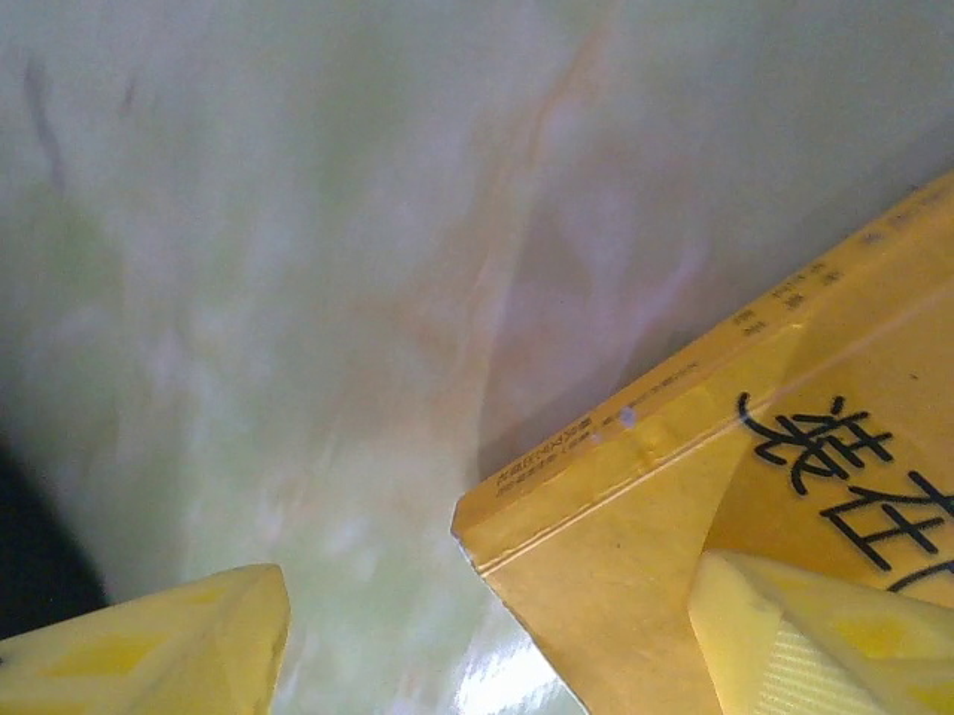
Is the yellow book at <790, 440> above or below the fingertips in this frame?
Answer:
above
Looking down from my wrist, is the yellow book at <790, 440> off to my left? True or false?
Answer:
false
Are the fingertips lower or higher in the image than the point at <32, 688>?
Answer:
higher
